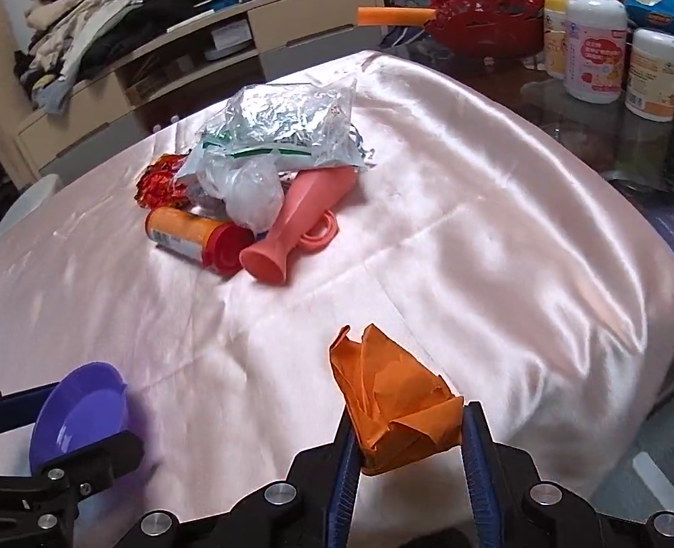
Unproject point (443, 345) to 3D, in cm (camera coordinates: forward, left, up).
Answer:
(17.3, -4.6, -3.1)

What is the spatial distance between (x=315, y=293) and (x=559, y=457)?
15.5 centimetres

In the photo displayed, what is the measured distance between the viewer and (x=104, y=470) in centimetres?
13.2

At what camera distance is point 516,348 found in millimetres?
159

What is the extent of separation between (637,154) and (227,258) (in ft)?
1.025

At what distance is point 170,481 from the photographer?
161 millimetres

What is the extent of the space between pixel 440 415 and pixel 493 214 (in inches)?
5.79

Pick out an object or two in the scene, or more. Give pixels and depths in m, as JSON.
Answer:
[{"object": "crumpled orange paper", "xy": [393, 398], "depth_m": 0.117}, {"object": "red basket", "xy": [491, 10], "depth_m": 0.358}]

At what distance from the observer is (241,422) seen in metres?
0.175

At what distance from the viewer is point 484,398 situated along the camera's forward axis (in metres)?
0.151

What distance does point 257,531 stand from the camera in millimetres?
64

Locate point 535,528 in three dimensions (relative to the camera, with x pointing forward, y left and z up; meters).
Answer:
(0.061, -0.036, -0.048)

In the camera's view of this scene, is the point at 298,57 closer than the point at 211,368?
No

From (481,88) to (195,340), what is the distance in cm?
36.9

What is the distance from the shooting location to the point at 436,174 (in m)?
0.266

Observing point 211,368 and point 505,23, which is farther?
point 505,23

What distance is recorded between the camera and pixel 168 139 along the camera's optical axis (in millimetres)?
486

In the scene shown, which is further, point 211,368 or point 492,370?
point 211,368
